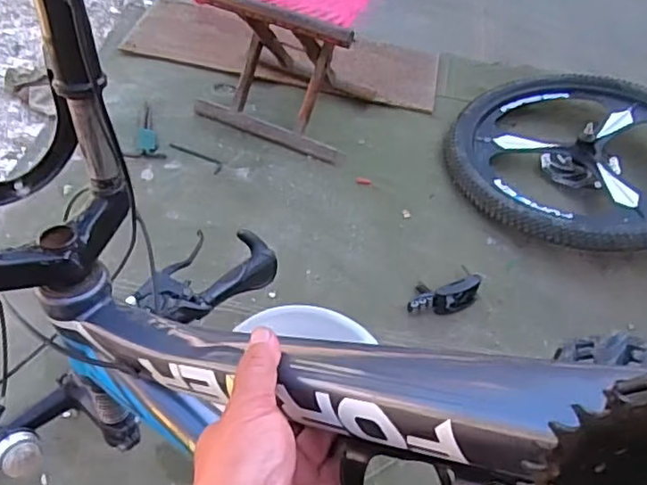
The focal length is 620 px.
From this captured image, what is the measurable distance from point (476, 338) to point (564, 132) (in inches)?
24.78

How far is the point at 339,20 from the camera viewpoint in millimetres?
1055

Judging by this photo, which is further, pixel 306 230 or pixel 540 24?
pixel 540 24

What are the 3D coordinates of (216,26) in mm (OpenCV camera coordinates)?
(-254, -512, 1465)

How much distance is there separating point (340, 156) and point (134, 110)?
0.433m

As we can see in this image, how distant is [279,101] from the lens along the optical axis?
1.351 meters

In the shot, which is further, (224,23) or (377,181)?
(224,23)

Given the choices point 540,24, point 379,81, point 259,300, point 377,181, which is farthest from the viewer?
point 540,24

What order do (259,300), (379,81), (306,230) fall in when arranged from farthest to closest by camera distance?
(379,81)
(306,230)
(259,300)

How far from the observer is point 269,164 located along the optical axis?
122.8 centimetres

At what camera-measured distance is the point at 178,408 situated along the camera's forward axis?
0.502m

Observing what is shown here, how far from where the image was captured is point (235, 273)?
0.824 meters

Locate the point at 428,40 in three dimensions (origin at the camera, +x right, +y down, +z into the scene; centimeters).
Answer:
(27.6, -53.0, 162.8)

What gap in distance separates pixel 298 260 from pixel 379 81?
0.573m

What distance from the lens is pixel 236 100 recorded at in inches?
50.41

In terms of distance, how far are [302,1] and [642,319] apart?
82.4 cm

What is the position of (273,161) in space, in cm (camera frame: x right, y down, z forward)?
(-10.0, -16.1, 123.2)

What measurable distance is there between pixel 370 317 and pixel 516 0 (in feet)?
4.220

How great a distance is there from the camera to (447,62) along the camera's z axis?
1.528 metres

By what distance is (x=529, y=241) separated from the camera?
1.173 meters

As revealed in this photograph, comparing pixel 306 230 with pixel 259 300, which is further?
pixel 306 230

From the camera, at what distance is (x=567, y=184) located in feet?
4.259

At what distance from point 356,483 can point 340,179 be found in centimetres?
91.0
